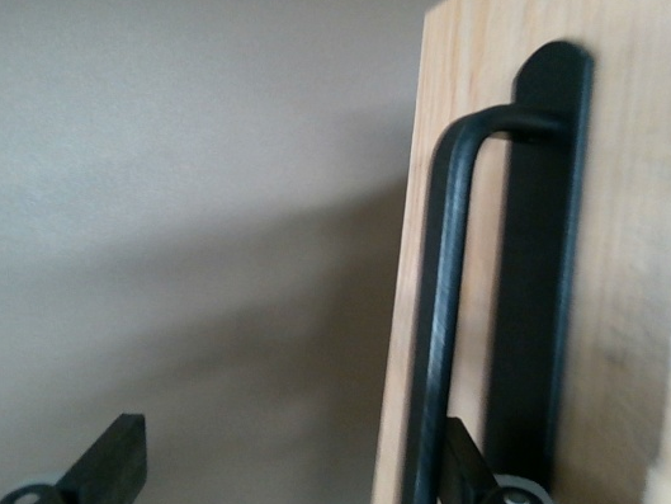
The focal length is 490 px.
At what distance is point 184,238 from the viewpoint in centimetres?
33.5

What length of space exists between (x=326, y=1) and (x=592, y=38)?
0.840 feet

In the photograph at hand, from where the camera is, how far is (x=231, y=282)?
13.79 inches

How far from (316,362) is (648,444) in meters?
0.278

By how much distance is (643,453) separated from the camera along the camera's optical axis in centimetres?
12.4

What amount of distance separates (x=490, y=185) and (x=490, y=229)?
16 mm

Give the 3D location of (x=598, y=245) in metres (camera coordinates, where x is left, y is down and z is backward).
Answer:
(-0.073, -0.002, -0.138)

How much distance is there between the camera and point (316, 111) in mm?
360

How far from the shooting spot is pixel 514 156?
0.164 m

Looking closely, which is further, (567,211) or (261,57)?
(261,57)

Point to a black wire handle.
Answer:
[439,310]

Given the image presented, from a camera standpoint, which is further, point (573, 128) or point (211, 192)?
point (211, 192)

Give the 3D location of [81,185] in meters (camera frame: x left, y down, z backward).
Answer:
(0.162, -0.042, -0.308)

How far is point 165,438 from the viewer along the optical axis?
0.345 meters

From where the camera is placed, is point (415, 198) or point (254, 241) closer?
point (415, 198)

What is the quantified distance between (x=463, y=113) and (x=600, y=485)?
13.4 cm

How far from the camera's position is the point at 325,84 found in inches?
14.19

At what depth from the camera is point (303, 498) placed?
389 mm
